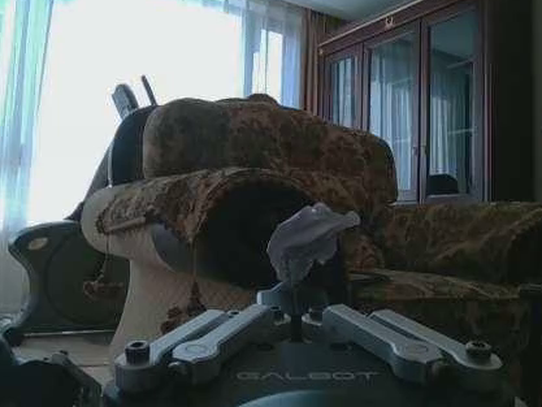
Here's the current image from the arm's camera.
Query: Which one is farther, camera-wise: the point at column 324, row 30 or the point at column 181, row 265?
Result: the point at column 324, row 30
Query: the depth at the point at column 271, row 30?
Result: 395 centimeters
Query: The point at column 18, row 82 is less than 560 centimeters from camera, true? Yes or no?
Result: yes
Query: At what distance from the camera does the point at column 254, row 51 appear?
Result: 387 centimeters
